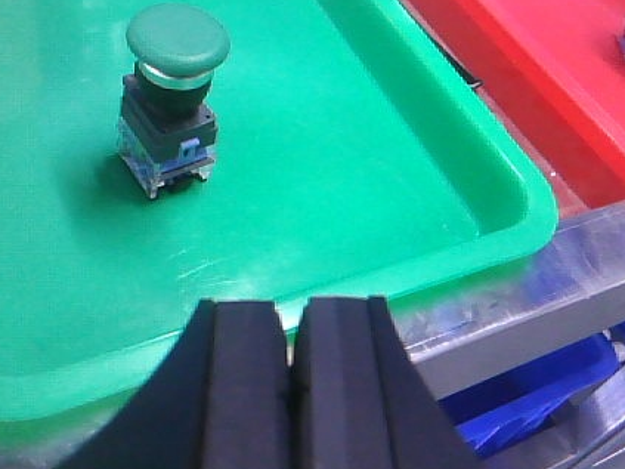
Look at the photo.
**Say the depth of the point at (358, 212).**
approximately 335mm

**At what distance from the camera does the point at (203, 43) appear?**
approximately 265mm

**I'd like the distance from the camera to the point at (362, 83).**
approximately 390mm

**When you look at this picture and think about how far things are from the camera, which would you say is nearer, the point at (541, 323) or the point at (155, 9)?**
the point at (155, 9)

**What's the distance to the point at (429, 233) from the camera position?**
approximately 338mm

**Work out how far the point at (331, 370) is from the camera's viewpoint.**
approximately 94mm

